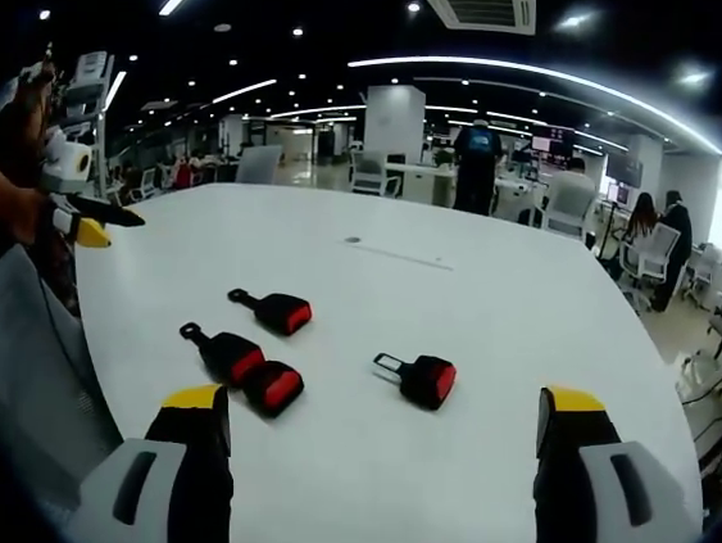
So how far away from us is the spot at pixel x=409, y=118 in this picture? (Unit: centimeters) Digits only. -> 433.3
I'm trying to tell which is farther from the camera, the spot at pixel x=172, y=362 or the spot at pixel x=407, y=229. -> spot at pixel x=407, y=229
Please identify which of the spot at pixel x=326, y=136 and the spot at pixel x=485, y=336 is nearest the camera. -> spot at pixel x=485, y=336
Between the spot at pixel x=380, y=213 and the spot at pixel x=234, y=338, what's closest to the camera? -> spot at pixel x=234, y=338
